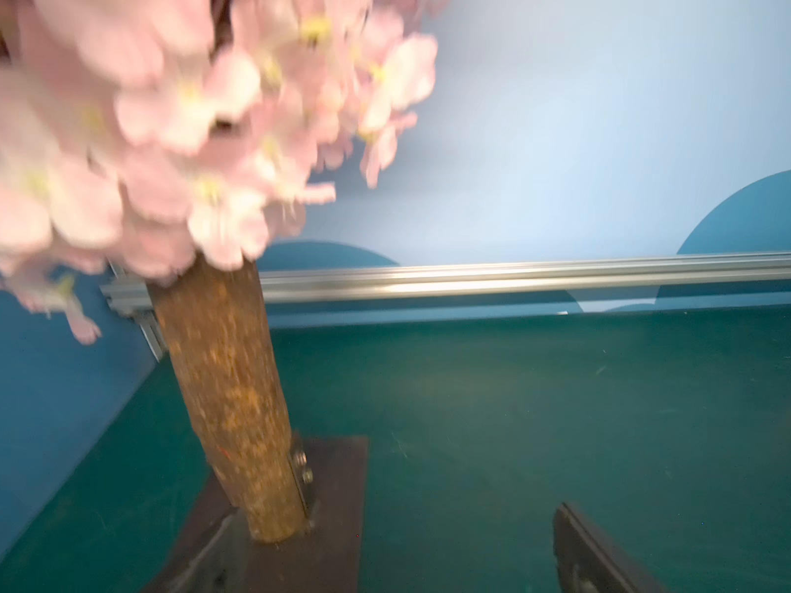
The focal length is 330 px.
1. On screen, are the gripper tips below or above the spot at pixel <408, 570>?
Above
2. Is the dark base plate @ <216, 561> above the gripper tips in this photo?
No
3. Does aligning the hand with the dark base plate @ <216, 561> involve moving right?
No
